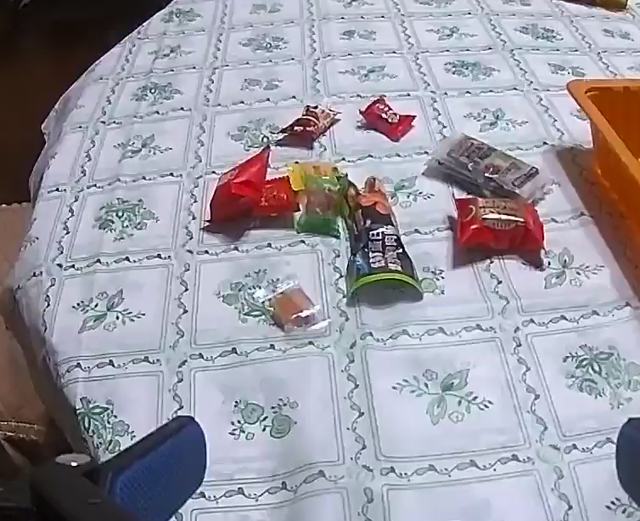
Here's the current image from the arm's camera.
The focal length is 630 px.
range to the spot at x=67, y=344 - 37.8 cm
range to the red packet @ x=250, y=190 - 43.1 cm
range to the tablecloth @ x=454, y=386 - 34.0 cm
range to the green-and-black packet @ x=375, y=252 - 39.7 cm
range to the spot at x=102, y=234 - 44.5 cm
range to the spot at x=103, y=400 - 34.8 cm
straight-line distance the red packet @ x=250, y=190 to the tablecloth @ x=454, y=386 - 19.1 cm
